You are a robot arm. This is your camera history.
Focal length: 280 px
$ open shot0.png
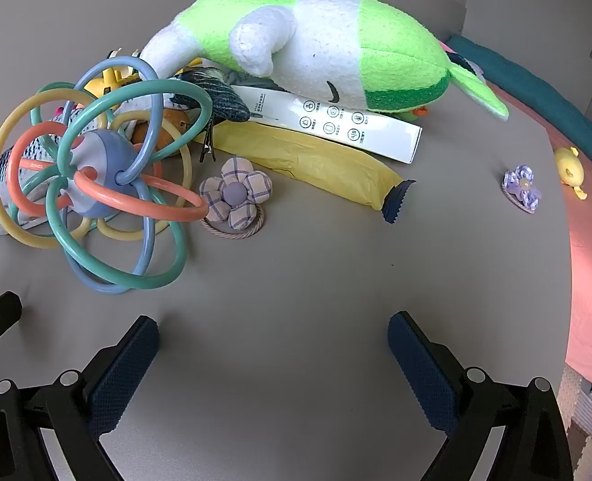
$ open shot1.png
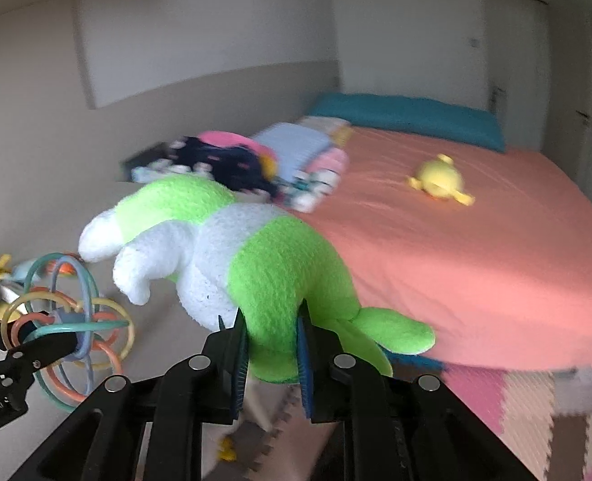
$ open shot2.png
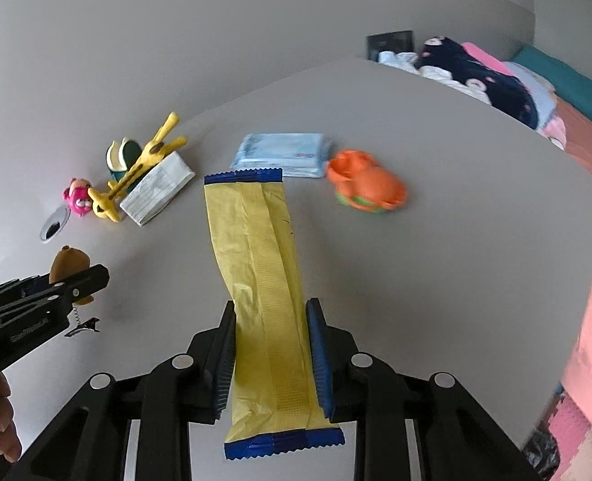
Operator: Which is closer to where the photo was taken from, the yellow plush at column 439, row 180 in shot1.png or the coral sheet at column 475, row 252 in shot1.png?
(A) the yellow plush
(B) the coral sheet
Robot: B
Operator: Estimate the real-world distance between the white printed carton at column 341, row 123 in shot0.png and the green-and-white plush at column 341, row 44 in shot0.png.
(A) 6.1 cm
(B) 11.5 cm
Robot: A
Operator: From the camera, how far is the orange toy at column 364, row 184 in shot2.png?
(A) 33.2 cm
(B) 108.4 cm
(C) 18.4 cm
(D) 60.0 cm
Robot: C
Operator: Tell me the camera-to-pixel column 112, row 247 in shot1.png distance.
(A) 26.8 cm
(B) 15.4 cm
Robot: B
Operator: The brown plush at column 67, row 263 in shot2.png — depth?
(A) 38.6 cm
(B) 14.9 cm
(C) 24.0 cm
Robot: B
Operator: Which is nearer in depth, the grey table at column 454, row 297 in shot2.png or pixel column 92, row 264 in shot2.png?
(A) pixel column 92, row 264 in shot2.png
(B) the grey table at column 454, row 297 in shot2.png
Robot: B
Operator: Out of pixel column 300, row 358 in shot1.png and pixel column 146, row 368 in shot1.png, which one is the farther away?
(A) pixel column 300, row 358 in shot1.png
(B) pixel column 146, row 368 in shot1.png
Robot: B
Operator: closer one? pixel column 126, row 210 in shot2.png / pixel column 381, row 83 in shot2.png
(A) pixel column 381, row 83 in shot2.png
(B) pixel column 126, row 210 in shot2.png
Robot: B
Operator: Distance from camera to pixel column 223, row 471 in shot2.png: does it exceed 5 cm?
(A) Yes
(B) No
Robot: A
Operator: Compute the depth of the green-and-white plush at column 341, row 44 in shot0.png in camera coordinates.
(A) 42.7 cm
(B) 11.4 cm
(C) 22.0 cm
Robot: B
